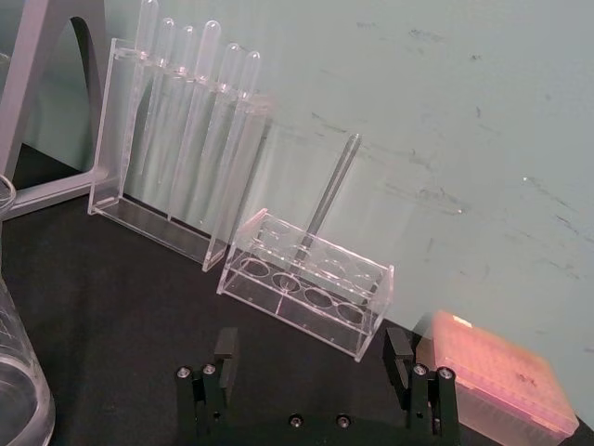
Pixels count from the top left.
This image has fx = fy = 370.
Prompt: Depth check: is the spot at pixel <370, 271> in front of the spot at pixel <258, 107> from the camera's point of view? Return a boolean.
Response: False

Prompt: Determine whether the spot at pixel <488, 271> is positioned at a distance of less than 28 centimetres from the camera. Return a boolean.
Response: False

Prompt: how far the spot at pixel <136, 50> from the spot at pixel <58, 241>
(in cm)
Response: 19.9 centimetres.

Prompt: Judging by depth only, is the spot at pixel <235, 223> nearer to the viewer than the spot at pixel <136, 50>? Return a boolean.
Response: False

